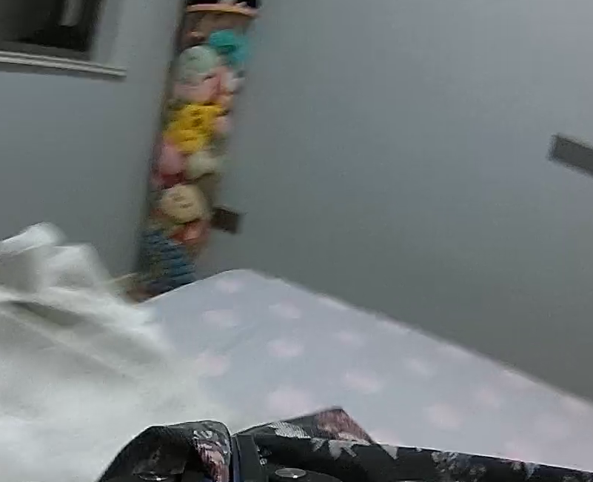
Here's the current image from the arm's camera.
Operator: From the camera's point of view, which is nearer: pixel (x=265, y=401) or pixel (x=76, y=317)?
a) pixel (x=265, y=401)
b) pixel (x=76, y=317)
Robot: b) pixel (x=76, y=317)
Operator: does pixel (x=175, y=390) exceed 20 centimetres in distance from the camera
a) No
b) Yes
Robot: b) Yes
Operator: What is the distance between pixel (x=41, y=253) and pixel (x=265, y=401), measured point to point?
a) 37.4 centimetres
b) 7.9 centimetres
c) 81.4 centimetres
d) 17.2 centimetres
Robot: a) 37.4 centimetres
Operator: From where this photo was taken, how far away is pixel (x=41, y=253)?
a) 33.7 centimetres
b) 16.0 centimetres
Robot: a) 33.7 centimetres
